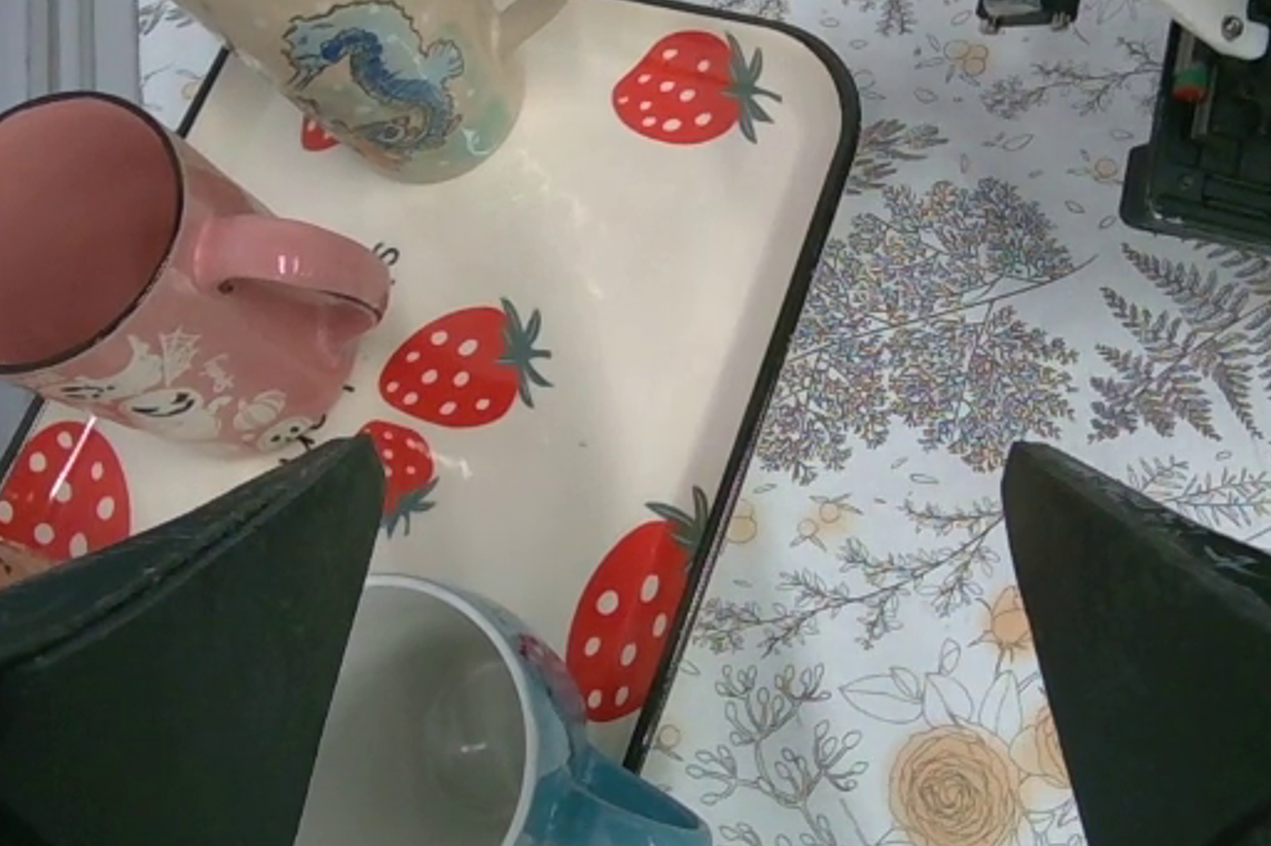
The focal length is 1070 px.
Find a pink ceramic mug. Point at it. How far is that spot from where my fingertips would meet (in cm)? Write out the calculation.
Where the fingertips would meet: pixel (687, 466), depth ≈ 14.9 cm
Pink ceramic mug: pixel (107, 281), depth ≈ 35.4 cm
Forward = object depth - fingertip depth = 35.4 - 14.9 = 20.5 cm
Right of the fingertips ≈ -19.6 cm
Down from the fingertips ≈ -3.6 cm
Straight-line distance = √(forward² + right² + down²) = √(20.5² + (-19.6)² + (-3.6)²) = 28.6 cm
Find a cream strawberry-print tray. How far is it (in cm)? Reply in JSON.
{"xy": [599, 264], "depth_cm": 39.5}
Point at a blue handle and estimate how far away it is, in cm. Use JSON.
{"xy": [629, 829], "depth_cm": 24.9}
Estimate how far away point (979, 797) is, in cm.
32.1
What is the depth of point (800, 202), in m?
0.39
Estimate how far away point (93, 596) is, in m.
0.09
